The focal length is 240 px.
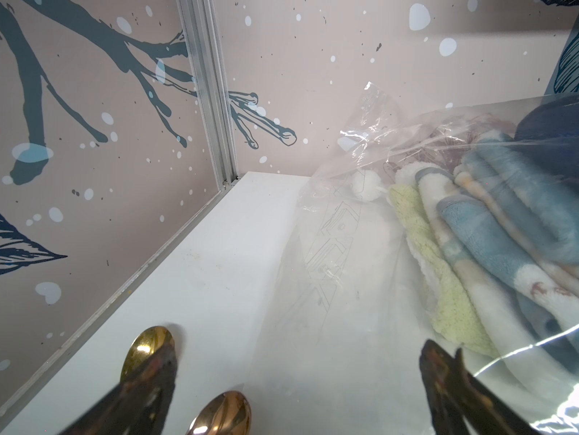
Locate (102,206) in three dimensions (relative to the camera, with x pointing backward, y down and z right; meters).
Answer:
(-0.309, -0.013, -0.233)

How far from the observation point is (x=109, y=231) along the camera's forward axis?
0.320 meters

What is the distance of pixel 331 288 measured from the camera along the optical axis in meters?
0.263

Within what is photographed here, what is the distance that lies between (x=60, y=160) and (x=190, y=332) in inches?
8.57

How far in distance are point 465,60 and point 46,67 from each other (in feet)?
1.750

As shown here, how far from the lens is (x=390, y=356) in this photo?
203 millimetres

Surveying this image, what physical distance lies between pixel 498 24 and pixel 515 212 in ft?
1.026

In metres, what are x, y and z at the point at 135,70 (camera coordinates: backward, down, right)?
(-0.329, -0.185, -0.207)

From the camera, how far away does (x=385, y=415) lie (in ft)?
0.565

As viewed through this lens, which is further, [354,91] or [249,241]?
[354,91]

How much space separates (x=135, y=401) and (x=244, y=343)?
0.156 m

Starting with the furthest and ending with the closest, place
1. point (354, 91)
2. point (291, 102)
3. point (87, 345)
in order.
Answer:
1. point (291, 102)
2. point (354, 91)
3. point (87, 345)

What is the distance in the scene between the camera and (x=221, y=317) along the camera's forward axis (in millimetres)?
243

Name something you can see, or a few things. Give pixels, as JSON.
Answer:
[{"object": "bag", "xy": [325, 256]}]

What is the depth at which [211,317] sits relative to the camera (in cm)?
24.3

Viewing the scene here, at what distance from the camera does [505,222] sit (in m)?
0.197

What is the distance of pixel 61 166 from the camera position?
0.262 meters

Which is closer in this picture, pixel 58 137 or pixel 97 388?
pixel 97 388
